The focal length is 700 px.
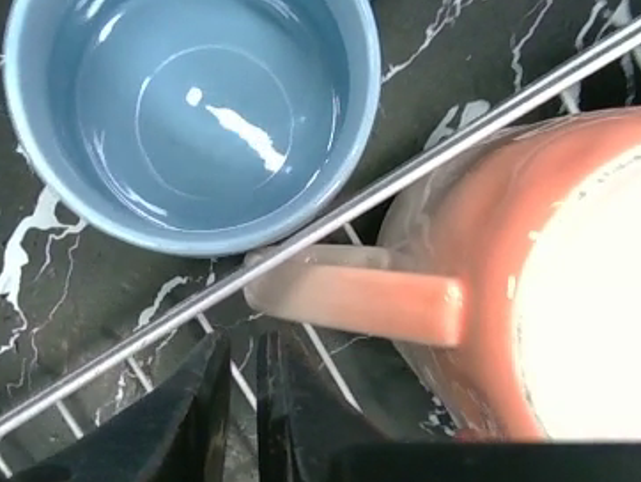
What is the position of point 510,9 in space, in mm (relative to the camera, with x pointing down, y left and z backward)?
(-85, -70, -262)

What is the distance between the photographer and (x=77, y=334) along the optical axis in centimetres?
25.1

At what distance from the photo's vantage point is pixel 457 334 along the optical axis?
0.450 feet

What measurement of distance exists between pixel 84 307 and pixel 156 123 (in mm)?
72

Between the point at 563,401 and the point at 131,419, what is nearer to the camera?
the point at 131,419

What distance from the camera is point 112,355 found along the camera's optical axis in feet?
0.666

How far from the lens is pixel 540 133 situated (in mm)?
153

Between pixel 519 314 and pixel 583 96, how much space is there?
0.533ft

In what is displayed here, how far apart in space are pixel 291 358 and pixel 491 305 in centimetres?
3.9

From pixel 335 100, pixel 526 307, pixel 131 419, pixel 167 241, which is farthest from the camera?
pixel 335 100

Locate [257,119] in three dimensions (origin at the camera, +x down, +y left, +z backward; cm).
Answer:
(-4.2, 2.2, -24.6)

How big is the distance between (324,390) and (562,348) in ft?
0.165

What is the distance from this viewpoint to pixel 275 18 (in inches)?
9.24

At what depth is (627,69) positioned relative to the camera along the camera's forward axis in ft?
0.866

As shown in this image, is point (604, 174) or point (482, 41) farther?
point (482, 41)

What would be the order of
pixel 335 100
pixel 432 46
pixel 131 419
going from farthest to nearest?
pixel 432 46 → pixel 335 100 → pixel 131 419

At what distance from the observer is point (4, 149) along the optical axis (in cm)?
24.5

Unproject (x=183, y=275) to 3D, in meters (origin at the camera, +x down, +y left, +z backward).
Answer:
(0.013, 0.051, -0.254)

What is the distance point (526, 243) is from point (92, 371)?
13.3 centimetres

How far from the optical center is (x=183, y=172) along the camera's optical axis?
9.71 inches

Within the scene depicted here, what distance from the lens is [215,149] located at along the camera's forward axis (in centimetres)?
24.6

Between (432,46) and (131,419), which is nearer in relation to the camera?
(131,419)

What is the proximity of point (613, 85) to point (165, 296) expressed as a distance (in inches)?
7.21
